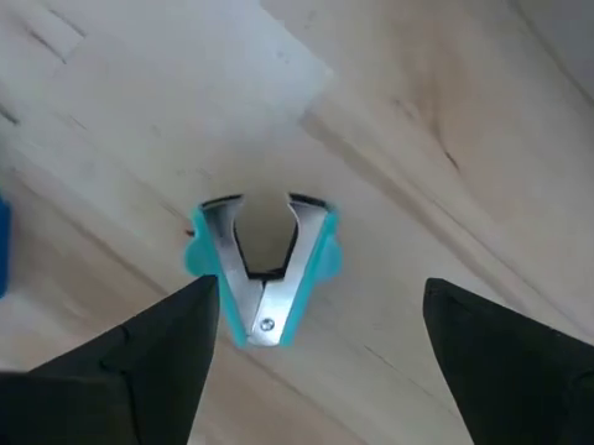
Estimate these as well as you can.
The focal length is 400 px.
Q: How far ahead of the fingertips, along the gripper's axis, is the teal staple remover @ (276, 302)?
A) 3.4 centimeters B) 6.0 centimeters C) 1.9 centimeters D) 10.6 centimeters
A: C)
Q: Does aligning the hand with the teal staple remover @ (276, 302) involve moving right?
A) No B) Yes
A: A)
